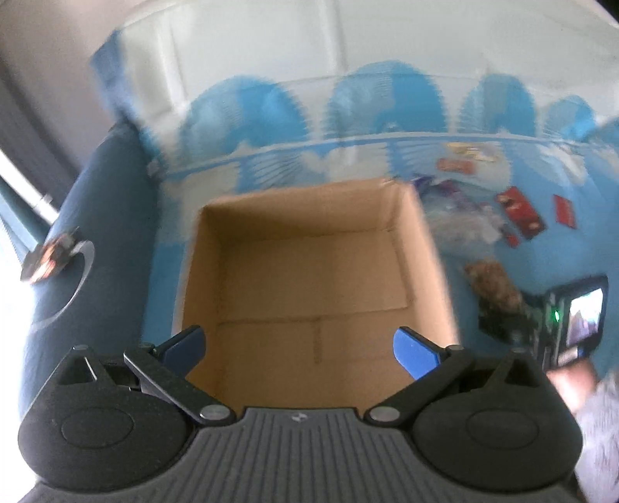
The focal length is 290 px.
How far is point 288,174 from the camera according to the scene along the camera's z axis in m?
0.55

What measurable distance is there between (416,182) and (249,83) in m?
0.37

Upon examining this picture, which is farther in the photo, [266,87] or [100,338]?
[266,87]

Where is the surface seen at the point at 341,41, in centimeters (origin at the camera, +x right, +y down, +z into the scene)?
(6.1, -39.1, 43.3)

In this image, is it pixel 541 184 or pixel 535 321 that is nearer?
pixel 535 321

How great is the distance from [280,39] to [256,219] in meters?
0.34

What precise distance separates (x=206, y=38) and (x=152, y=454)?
1.952 ft

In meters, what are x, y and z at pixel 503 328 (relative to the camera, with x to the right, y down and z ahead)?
(0.291, 0.113, 0.351)

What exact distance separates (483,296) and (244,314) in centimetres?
35.9

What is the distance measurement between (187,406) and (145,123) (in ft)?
2.01

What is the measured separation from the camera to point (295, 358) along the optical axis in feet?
1.17

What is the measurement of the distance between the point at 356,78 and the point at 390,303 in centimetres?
41.5

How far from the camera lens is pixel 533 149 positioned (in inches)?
20.81

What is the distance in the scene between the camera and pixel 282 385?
338 mm

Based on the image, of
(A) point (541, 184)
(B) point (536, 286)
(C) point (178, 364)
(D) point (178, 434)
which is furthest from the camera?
(A) point (541, 184)

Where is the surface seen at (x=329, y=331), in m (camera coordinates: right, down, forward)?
(0.026, 0.106, 0.370)

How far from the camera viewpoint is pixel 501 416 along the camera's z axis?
5.0 centimetres

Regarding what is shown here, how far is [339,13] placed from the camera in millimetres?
393

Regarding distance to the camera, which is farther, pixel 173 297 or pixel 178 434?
pixel 173 297

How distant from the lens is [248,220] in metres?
0.41

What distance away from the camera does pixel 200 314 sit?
0.34m

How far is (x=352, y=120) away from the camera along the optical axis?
527 millimetres

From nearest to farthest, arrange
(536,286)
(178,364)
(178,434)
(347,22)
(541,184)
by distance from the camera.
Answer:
1. (178,434)
2. (178,364)
3. (536,286)
4. (347,22)
5. (541,184)
